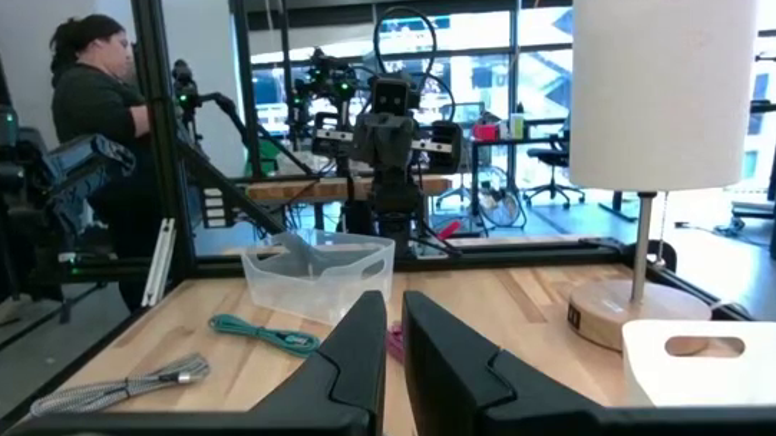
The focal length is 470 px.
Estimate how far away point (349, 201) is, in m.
1.701
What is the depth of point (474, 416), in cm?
6.7
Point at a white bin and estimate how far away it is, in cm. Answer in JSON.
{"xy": [339, 274], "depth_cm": 57.7}
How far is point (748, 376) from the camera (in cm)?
36.9
